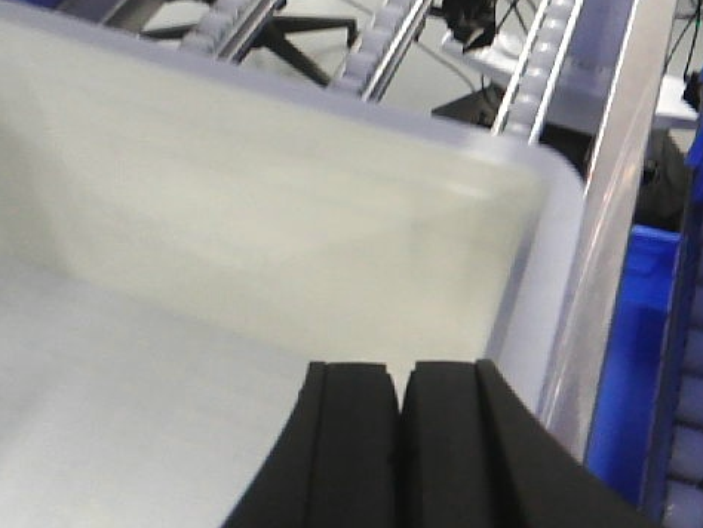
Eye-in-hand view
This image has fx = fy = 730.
Q1. Tell me the distance between the camera and the surface at column 289, row 353. Answer in mm.
A1. 434 millimetres

Q2. Depth reading at the surface at column 602, row 162? Answer in mm.
A2. 523 millimetres

Q3. is the surface at column 634, row 140 behind the surface at column 448, row 310 depth-wise
A3. Yes

Q4. Estimate the camera's range to the surface at column 94, row 246. Answer in mm.
A4. 435 millimetres

Q5. Which of the surface at column 433, row 448 or the surface at column 328, row 107 is the shorter distance from the camera?
A5. The surface at column 433, row 448

